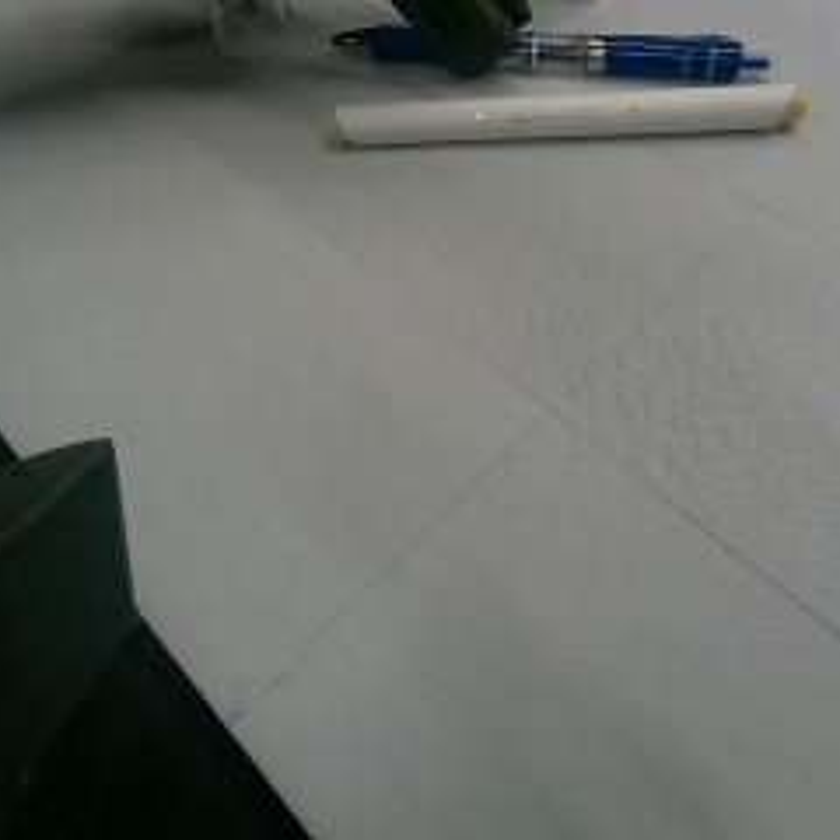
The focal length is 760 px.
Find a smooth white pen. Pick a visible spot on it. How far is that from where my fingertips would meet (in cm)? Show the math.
Where the fingertips would meet: pixel (493, 463), depth ~ 11.2 cm
Smooth white pen: pixel (750, 106), depth ~ 22.8 cm
Ahead = object depth - fingertip depth = 22.8 - 11.2 = 11.6 cm
Right of the fingertips ~ 8.7 cm
Down from the fingertips ~ -10.0 cm
Distance = sqrt(ahead**2 + right**2 + down**2) = sqrt(11.6**2 + 8.7**2 + (-10.0)**2) = 17.6 cm
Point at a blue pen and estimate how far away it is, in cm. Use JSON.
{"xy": [708, 61], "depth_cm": 24.4}
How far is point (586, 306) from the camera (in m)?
0.21
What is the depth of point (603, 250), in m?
0.22
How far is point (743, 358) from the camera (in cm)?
19.8
